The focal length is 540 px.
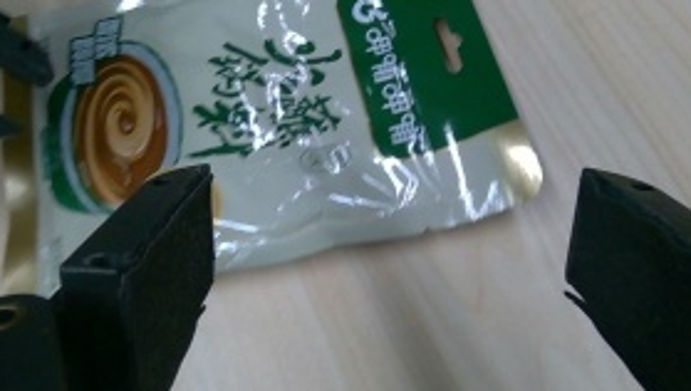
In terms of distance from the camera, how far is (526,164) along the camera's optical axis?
0.611 ft

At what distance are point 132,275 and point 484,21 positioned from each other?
18.0cm

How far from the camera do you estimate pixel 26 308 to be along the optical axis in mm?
64

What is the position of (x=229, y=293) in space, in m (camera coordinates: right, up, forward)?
(-0.040, -0.034, 0.189)

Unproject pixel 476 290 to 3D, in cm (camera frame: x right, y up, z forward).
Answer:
(4.4, -3.1, 18.2)

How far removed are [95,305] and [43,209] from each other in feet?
0.495

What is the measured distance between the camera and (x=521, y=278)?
18.2 centimetres

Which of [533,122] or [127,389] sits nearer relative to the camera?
[127,389]

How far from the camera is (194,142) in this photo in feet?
0.614

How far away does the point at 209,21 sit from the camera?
20.8 cm

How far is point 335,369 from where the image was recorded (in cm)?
17.9

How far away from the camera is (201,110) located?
0.191 metres

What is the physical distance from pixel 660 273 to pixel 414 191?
0.114m

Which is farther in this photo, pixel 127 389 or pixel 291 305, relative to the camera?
pixel 291 305

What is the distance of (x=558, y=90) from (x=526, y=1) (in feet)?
0.130

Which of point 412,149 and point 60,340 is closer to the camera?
point 60,340

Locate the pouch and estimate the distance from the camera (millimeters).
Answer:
(271, 137), 189 millimeters

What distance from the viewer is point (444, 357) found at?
0.177m
